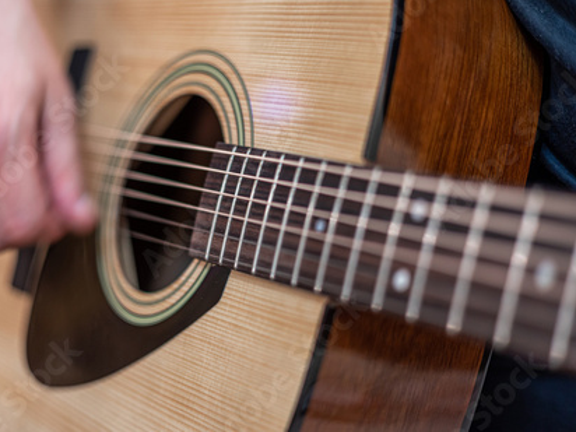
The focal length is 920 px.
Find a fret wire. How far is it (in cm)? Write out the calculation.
Position in the image: (517, 269)
Endpoints: (498, 347), (537, 189)
Apparent size = sqrt((537 - 498)^2 + (347 - 189)^2) = 163 px
True size: about 5.1 cm
Depth = focal length * true size / apparent size = 920 * 5.1 / 163 = 28.8 cm
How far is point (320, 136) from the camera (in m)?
0.343
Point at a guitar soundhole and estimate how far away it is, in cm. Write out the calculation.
Position in the image: (161, 214)
Endpoints: (141, 290), (190, 97)
Apparent size = sqrt((190 - 141)^2 + (290 - 97)^2) = 199 px
True size: about 9.5 cm
Depth = focal length * true size / apparent size = 920 * 9.5 / 199 = 43.9 cm
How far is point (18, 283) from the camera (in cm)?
48.9
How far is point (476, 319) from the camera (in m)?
0.295
